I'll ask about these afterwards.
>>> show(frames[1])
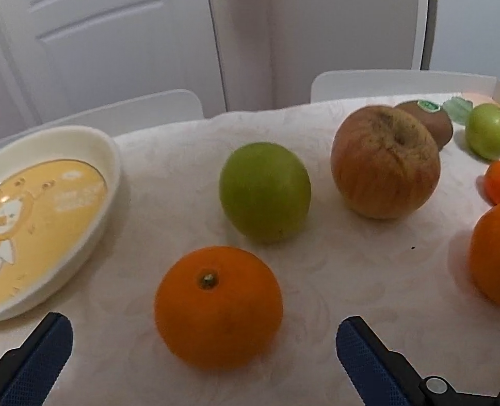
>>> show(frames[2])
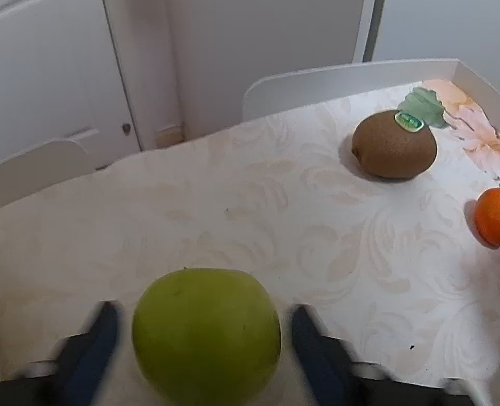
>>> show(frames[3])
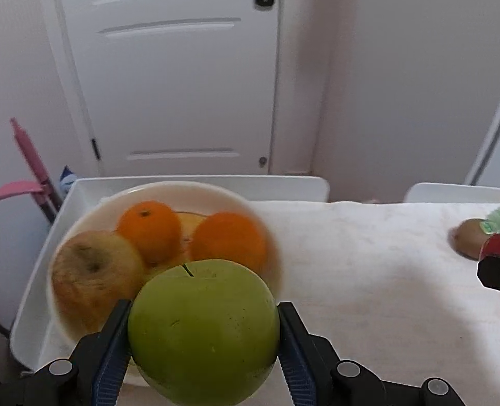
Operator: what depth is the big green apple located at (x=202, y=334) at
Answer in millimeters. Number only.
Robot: 81
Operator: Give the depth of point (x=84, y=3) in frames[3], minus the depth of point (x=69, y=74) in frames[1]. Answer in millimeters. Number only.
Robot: -141
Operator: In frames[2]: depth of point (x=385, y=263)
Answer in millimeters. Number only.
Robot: 158
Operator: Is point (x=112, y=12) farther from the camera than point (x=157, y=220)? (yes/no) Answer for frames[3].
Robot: yes
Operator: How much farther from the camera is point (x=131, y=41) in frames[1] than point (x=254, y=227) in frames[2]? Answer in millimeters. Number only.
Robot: 780
